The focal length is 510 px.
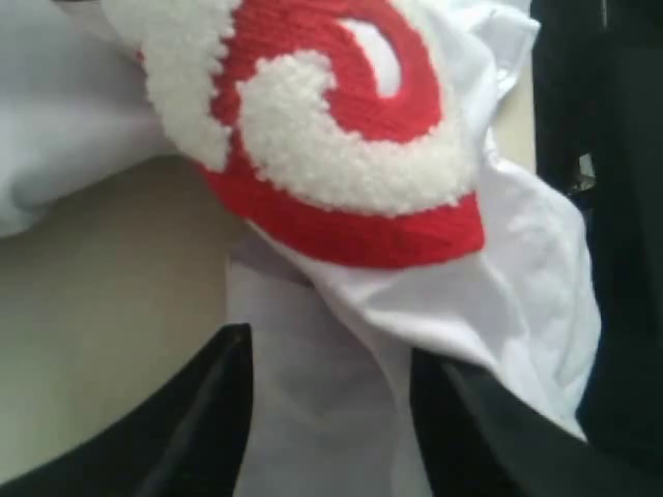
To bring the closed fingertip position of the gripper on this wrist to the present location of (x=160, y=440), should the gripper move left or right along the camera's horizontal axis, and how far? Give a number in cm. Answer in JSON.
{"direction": "left", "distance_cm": 2.5}

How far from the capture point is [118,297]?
0.474ft

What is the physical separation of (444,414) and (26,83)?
118 mm

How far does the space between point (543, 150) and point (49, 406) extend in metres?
0.232

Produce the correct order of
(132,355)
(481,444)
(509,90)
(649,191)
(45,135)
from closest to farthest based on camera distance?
(481,444), (45,135), (132,355), (509,90), (649,191)

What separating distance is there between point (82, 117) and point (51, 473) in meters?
0.086

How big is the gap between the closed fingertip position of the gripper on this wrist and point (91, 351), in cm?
6.8

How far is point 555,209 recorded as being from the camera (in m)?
0.187

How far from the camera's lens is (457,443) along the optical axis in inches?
3.55

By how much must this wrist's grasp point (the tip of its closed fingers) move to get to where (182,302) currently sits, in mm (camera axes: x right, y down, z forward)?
(-45, -9, 32)

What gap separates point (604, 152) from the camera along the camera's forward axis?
0.280 m

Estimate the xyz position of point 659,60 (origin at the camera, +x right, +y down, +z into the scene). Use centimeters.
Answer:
(17.0, -8.5, 26.6)

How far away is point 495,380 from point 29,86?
4.72 inches

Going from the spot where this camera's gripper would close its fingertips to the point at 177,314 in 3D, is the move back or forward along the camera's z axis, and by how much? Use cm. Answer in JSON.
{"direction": "forward", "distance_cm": 3.0}

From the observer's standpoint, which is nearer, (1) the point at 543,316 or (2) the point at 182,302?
(2) the point at 182,302

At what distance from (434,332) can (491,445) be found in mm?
28

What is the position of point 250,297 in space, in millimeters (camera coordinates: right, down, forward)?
(-24, 22, 151)

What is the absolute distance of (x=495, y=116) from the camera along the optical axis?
0.231m

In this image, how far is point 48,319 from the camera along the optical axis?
13.6 cm

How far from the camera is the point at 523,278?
0.181m

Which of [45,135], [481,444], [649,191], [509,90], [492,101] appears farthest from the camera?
[649,191]

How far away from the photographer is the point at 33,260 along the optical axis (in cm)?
13.9

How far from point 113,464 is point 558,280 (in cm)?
16.2

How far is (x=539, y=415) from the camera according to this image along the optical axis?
7.9 centimetres

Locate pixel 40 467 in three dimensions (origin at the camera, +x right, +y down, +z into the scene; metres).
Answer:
(-0.036, 0.031, 0.065)

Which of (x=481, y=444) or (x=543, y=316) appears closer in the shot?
(x=481, y=444)

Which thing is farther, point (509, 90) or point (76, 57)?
point (509, 90)
